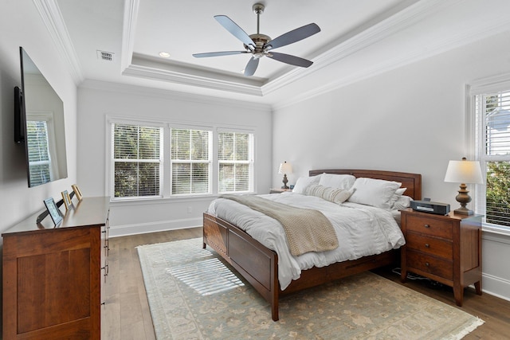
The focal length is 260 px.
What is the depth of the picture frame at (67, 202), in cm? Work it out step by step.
Edges: (64, 190), (69, 209)
True size ≈ 17.9 cm
Size in pixels = √((69 − 64)² + (209 − 190)²) = 20 px
Distance from the camera = focal length × true size / size in pixels = 260 × 17.9 / 20 = 232.7 cm
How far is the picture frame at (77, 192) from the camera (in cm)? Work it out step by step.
Edges: (73, 184), (81, 200)
True size ≈ 21.3 cm
Size in pixels = √((81 − 73)² + (200 − 184)²) = 18 px
Distance from the camera = focal length × true size / size in pixels = 260 × 21.3 / 18 = 307.7 cm
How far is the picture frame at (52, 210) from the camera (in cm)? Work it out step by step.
Edges: (47, 198), (60, 225)
True size ≈ 19.2 cm
Size in pixels = √((60 − 47)² + (225 − 198)²) = 30 px
Distance from the camera = focal length × true size / size in pixels = 260 × 19.2 / 30 = 166.4 cm
